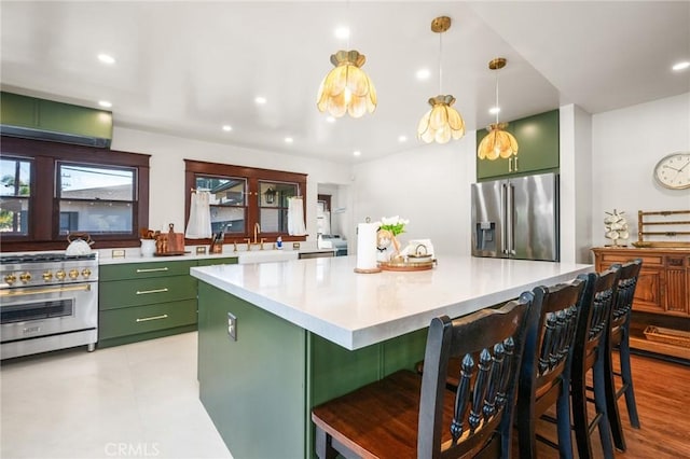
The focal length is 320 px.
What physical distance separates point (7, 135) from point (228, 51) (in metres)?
2.70

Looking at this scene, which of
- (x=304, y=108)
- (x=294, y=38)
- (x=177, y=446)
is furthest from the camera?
(x=304, y=108)

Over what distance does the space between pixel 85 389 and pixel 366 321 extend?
8.91 ft

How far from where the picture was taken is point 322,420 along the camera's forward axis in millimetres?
1027

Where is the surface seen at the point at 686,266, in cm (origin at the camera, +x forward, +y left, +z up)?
(279, -298, -32)

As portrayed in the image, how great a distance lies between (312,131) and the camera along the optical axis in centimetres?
427

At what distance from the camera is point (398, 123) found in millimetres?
4004

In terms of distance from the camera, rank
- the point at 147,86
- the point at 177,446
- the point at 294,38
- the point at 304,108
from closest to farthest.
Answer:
1. the point at 177,446
2. the point at 294,38
3. the point at 147,86
4. the point at 304,108

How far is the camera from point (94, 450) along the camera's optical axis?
1759mm

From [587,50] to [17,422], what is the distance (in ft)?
14.8

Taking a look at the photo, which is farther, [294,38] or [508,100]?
[508,100]

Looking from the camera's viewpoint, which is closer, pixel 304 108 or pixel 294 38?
pixel 294 38

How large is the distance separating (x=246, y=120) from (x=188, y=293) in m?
2.16

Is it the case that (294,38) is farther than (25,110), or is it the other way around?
(25,110)

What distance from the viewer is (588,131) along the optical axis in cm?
359

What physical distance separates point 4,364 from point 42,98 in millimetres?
2485

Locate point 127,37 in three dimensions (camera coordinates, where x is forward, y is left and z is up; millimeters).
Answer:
(2141, 1457, 1291)

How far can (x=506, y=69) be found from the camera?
8.63 ft

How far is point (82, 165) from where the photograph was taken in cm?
373

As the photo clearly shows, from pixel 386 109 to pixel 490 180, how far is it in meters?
1.75

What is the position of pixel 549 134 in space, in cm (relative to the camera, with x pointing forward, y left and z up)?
(357, -229, 107)

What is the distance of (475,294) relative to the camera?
1.25m

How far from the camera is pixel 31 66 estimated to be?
2.48m
